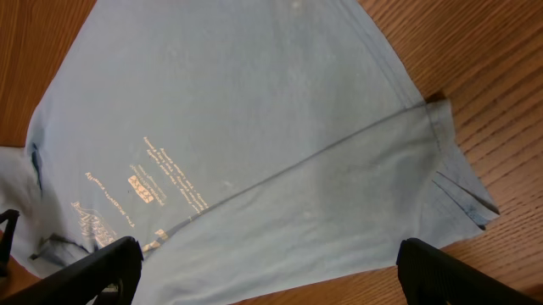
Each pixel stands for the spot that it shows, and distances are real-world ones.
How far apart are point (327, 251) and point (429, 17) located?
0.752 feet

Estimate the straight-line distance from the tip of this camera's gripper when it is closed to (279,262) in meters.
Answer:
0.24

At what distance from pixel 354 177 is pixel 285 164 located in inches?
2.60

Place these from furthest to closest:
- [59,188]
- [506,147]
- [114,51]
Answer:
[59,188], [114,51], [506,147]

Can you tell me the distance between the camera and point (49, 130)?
37.9 cm

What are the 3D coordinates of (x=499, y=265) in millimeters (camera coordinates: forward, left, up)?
(235, -199, -99)

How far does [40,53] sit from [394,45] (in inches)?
15.78

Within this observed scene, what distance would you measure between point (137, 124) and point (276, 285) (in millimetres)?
253

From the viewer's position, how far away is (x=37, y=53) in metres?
0.34

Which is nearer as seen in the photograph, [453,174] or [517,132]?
[517,132]

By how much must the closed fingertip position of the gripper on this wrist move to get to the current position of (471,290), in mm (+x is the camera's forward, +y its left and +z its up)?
(-33, -46, 3)

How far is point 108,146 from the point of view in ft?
1.15

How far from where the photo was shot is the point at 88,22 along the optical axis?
0.29m

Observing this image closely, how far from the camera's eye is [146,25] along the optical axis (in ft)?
0.90

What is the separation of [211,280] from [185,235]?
2.86 inches

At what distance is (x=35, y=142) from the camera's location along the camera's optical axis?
399 millimetres

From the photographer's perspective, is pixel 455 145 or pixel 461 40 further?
pixel 455 145

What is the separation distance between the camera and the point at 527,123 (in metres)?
0.20

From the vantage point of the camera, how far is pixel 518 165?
0.676ft

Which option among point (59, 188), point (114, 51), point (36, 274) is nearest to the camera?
point (114, 51)

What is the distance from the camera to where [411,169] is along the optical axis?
234 mm

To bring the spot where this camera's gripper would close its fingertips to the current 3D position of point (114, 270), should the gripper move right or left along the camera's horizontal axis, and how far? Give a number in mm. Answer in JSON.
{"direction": "left", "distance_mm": 45}

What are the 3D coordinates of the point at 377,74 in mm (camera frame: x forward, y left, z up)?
(218, -86, 62)

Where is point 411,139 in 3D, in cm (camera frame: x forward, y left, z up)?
(22.6, -11.7, 1.0)

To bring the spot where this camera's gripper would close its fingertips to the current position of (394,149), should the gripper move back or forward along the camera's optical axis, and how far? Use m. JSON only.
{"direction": "forward", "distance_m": 0.139}

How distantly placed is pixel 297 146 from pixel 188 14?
0.16 meters
